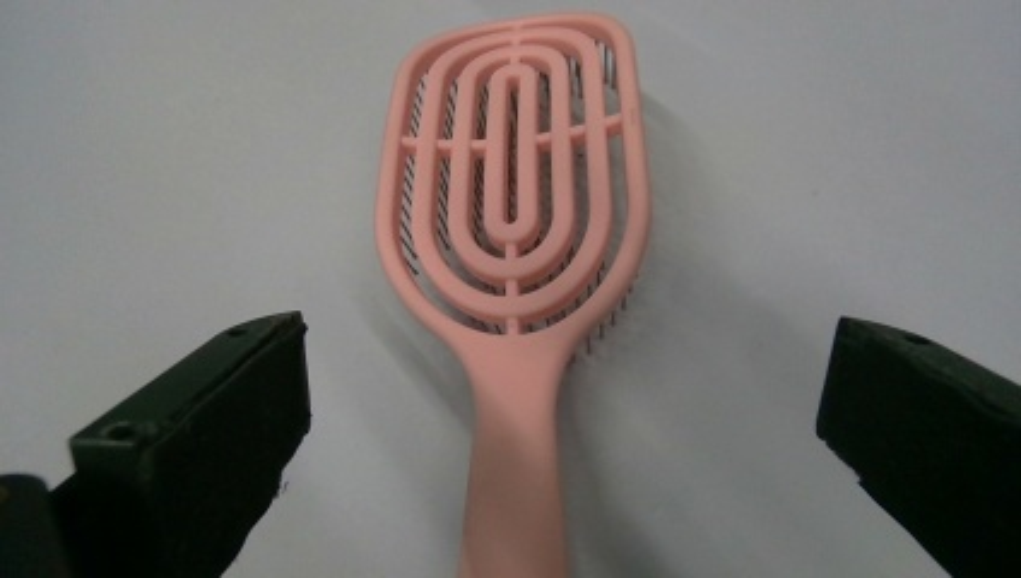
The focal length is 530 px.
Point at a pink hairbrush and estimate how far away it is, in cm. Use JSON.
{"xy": [511, 210], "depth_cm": 14.3}
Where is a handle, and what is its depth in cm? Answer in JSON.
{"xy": [511, 543], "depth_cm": 11.2}
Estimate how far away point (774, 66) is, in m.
0.192
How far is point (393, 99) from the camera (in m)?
0.151
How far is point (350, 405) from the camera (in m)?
0.154
